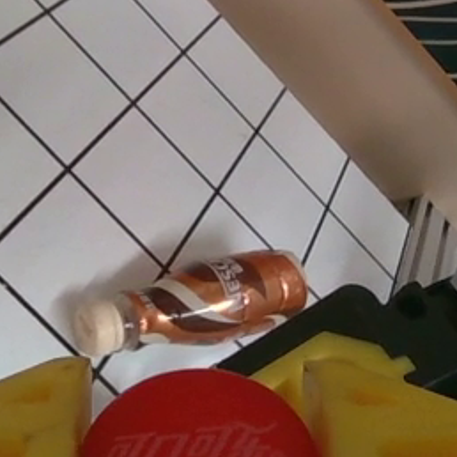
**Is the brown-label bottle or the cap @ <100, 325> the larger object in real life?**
brown-label bottle

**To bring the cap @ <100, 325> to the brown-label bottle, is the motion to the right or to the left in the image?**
right

